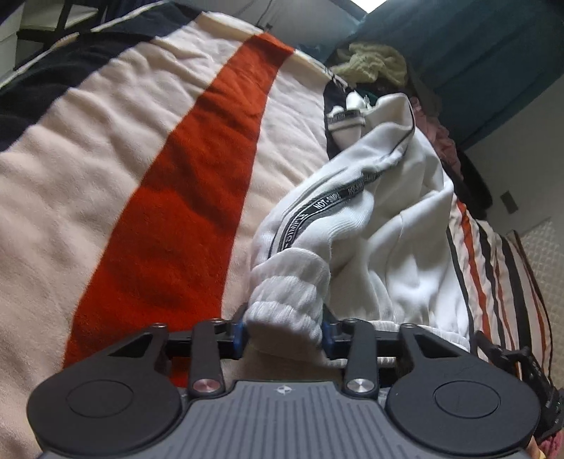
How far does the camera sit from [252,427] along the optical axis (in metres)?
0.05

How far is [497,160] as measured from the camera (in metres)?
1.52

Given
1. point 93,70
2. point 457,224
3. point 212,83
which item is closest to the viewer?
point 93,70

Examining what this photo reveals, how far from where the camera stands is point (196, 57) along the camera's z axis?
0.30 meters

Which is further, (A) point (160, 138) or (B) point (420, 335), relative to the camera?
(A) point (160, 138)

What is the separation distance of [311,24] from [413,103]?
2.589ft

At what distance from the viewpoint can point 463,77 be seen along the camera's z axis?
1283 mm

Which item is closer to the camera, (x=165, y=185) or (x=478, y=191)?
(x=165, y=185)

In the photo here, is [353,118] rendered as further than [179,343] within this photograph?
Yes

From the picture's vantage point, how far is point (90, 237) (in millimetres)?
137

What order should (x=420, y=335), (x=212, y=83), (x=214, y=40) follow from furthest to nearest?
(x=214, y=40), (x=212, y=83), (x=420, y=335)

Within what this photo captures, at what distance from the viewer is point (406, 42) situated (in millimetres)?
1163

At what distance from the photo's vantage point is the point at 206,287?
0.18 meters

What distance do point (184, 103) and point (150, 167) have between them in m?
0.11

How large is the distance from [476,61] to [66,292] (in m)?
2.25

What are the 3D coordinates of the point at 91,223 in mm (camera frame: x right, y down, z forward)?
(-131, -14, 140)

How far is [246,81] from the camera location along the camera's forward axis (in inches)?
14.05

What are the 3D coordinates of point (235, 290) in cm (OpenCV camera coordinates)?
(-4.0, 3.5, 20.2)

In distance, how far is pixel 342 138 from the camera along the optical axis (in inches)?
15.98

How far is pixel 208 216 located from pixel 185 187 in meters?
0.03

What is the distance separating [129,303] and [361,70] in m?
1.45

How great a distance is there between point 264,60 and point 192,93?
0.27 metres

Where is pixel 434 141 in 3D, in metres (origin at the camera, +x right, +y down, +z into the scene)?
(0.884, -0.615, 1.293)
